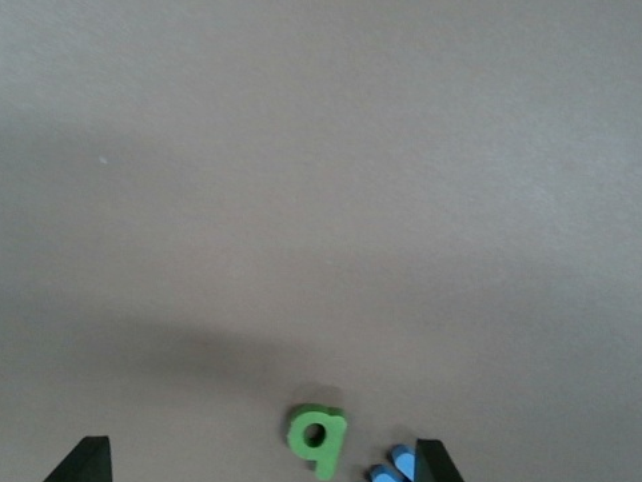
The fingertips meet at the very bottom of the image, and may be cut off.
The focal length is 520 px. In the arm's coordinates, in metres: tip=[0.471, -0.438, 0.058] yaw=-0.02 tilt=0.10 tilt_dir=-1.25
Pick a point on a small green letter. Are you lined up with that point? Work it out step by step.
Small green letter: at (315, 430)
Spot straight below the gripper: (266, 387)
Error right in the picture: about 0.021 m
Error up in the picture: about -0.020 m
Picture right, in the arm's axes = (cos(yaw), sin(yaw)) = (cos(-0.02), sin(-0.02)) = (1.000, -0.020)
Picture up, in the arm's axes = (-sin(yaw), cos(yaw)) = (0.020, 1.000)
Move = error right * picture right + error up * picture up = 0.021 * (1.000, -0.020) + (-0.020) * (0.020, 1.000) = (0.021, -0.020) m
Goal = tip + move = (0.471, -0.438) + (0.021, -0.020) = (0.492, -0.458) m
Length of the move = sqrt(0.021^2 + (-0.020)^2) = 0.029 m
Lined up (within 0.02 m)? 0.029 >= 0.02, so no
